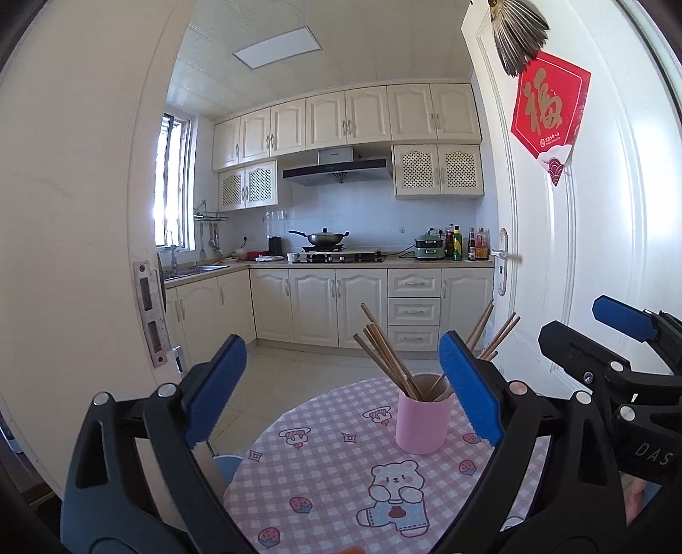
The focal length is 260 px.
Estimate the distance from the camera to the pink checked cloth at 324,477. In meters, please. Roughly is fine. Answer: 0.3
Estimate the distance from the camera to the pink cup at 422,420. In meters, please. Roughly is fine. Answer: 0.3
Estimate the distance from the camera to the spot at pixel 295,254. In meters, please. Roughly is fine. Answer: 2.3
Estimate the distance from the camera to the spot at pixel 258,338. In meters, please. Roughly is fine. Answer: 2.3
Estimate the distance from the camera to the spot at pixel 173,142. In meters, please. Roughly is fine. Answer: 2.0
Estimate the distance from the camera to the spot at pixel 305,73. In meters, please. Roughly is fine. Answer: 1.7
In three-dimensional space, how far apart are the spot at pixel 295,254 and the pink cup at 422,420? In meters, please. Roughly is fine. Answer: 2.1
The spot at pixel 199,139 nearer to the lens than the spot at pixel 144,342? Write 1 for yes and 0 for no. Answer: 0
